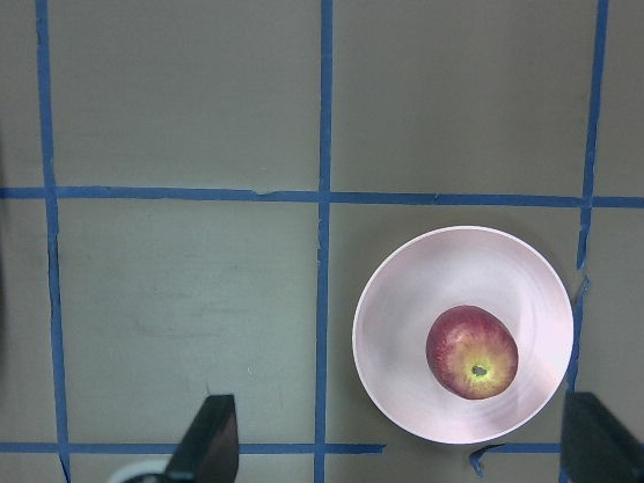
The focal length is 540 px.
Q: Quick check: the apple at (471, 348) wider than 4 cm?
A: Yes
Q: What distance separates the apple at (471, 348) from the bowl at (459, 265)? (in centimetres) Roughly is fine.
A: The distance is about 9 cm.
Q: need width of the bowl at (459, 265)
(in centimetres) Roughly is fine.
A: My estimate is 20 cm.
